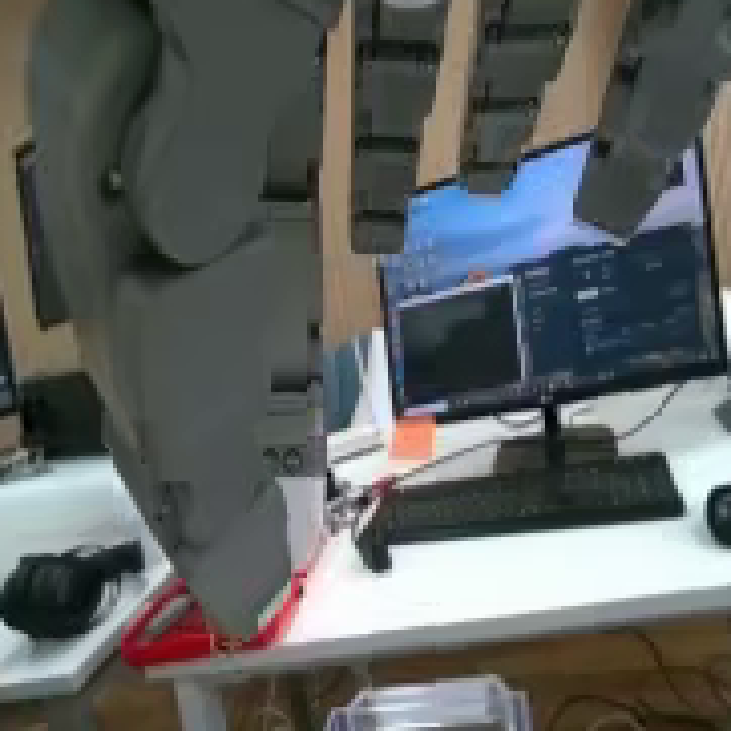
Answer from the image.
Roughly how far is the spot at x=14, y=115 from the spot at x=506, y=426 in the actual scene? (in metres) Just the number. 2.64
Nearer to camera: the spot at x=506, y=426, or the spot at x=676, y=720? spot at x=506, y=426
Which is farther from the spot the photo was taken from, the spot at x=700, y=672 or the spot at x=422, y=329? spot at x=700, y=672
What's the range from the camera to the spot at x=595, y=22? (in metres) Just the number. 2.18
dist the spot at x=422, y=329 to the spot at x=700, y=672? (in metres) Just the number. 1.20
What depth would a depth sensor at the camera report for the spot at x=78, y=692? (in metres) Just the number. 0.71
Is the spot at x=14, y=115 in excess of 1 metre from the lens? Return a boolean. True
